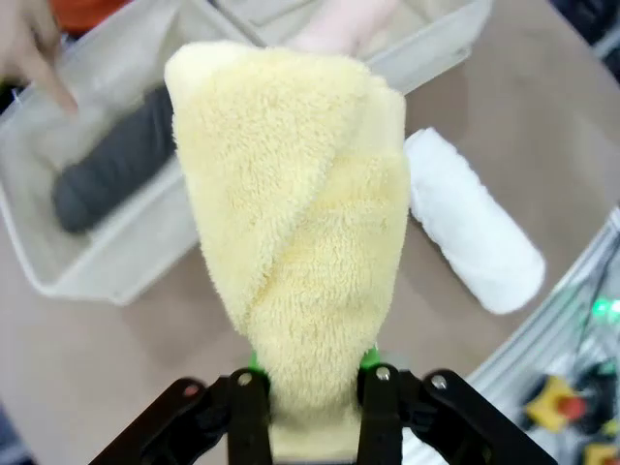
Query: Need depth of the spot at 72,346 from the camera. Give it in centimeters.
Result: roughly 36.7 centimeters
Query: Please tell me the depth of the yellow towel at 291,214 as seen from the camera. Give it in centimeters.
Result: roughly 8.8 centimeters
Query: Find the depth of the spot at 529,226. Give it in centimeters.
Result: roughly 38.7 centimeters
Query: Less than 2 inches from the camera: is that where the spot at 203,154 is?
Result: no
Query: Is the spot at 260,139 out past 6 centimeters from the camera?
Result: yes
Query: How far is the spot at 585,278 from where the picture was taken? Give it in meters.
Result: roughly 0.517 meters
